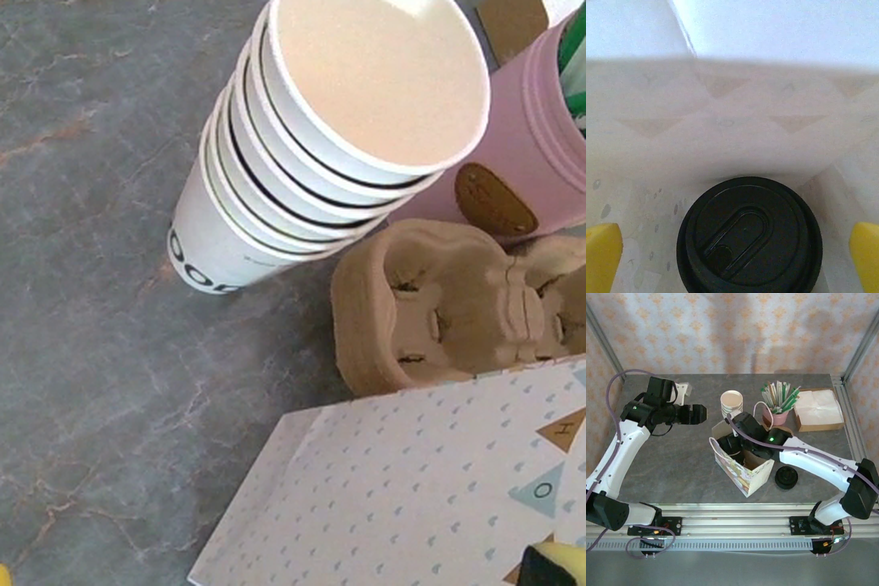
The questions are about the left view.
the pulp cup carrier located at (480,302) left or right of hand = right
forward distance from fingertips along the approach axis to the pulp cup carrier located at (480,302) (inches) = 11
